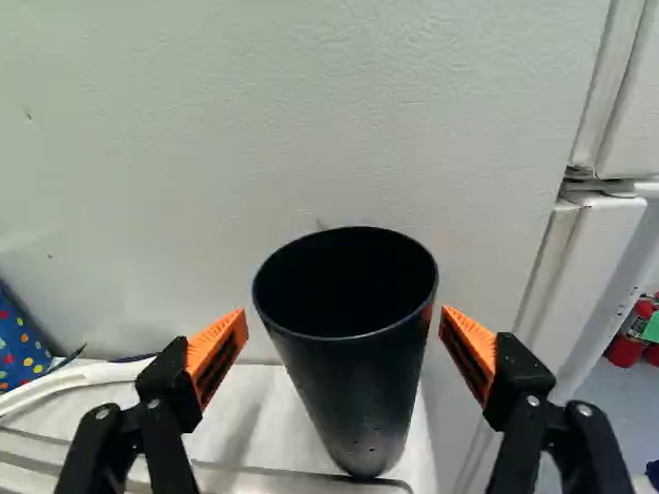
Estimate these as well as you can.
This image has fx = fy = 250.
Point to a pale wall, then give the depth in centimeters. (342, 122), 15.2 cm
The upright cup closer than point (621, 215)? Write 1 for yes and 0 for no. 1
